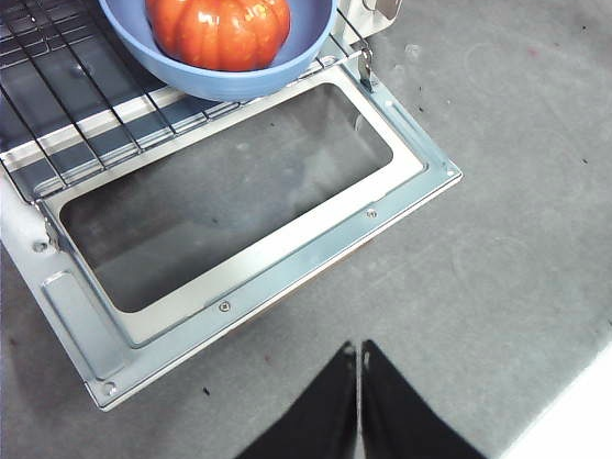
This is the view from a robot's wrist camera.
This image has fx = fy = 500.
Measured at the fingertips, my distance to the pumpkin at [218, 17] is 23 cm.
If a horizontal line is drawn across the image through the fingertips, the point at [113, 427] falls below it.
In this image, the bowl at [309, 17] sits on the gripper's left.
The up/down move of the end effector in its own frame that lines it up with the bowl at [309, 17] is 9 cm up.
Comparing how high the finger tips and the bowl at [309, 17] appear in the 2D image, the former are lower.
